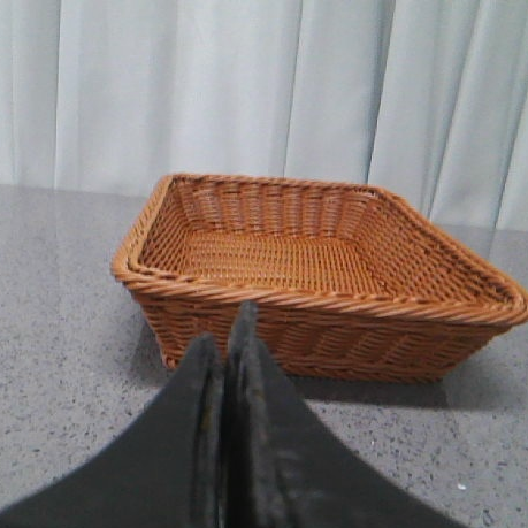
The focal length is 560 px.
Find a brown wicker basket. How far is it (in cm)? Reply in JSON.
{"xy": [327, 267], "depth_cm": 52.4}
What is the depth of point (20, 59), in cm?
73.7
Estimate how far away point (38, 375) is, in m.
0.324
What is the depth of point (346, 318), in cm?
29.8
